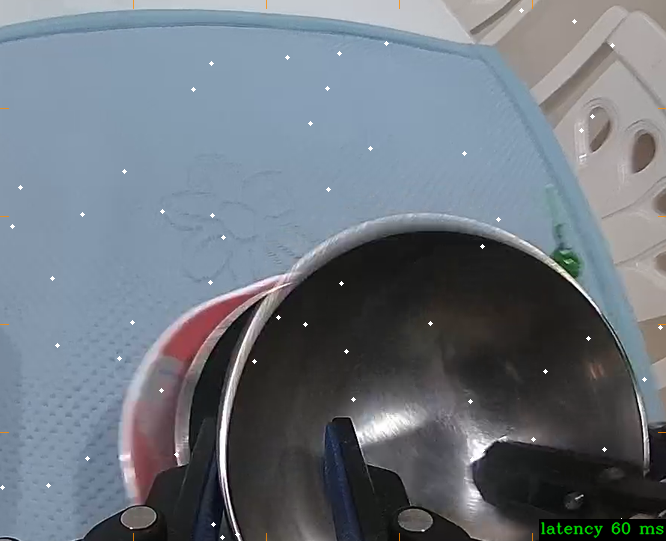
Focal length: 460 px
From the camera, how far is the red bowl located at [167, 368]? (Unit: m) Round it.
0.14 meters
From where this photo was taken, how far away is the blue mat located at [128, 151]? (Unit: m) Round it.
0.26 meters
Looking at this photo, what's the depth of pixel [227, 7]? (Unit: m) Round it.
0.39 meters
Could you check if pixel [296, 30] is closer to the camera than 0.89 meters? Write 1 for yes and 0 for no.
1
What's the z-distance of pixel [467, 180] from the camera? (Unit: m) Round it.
0.32 meters
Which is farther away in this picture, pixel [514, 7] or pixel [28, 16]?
pixel [514, 7]
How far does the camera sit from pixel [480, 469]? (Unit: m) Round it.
0.13 meters
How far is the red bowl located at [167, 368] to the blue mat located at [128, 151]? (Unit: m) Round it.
0.18 meters
